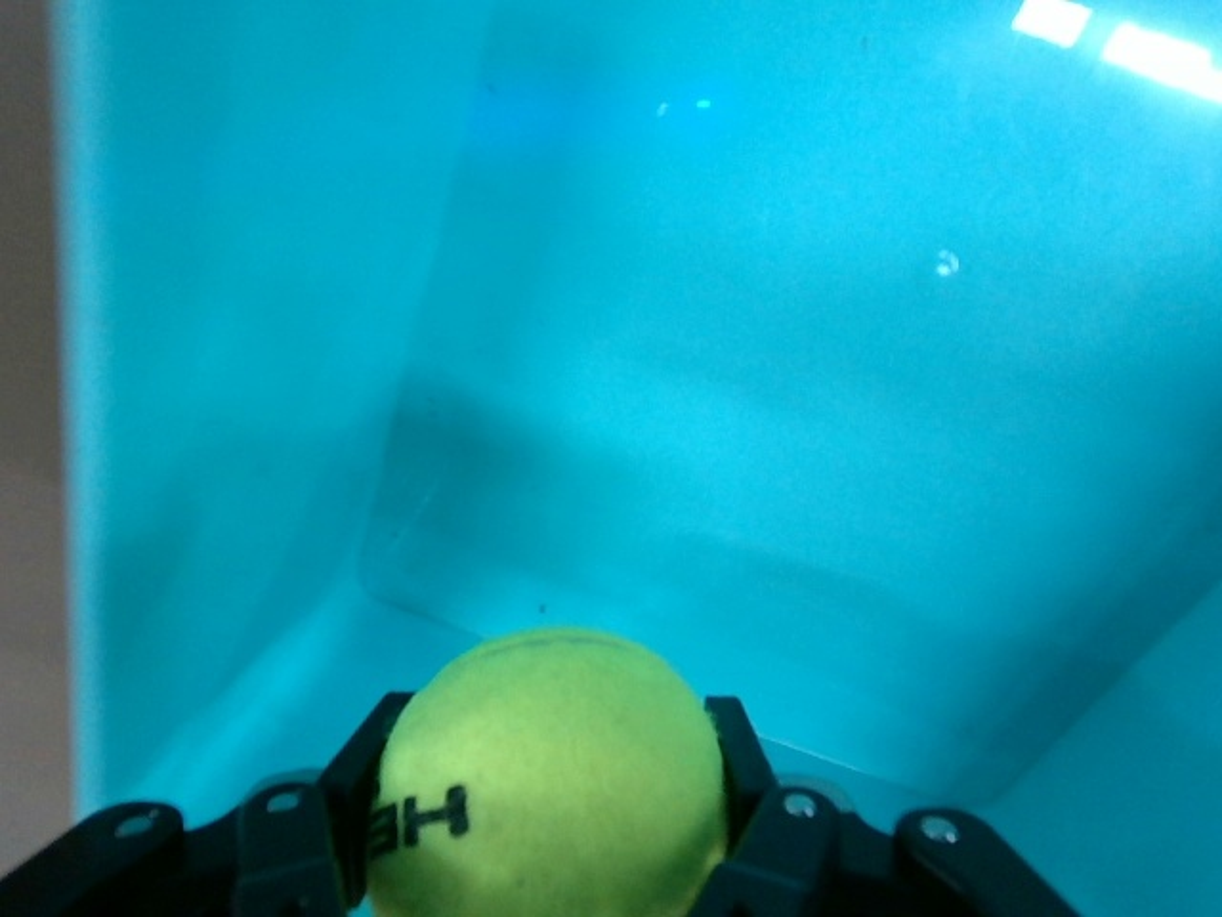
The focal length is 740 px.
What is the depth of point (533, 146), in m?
0.167
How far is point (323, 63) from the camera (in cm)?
12.1
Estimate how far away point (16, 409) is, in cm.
21.4
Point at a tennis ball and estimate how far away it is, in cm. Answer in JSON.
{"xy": [548, 784], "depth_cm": 11.4}
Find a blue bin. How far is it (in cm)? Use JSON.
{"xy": [770, 342], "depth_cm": 18.3}
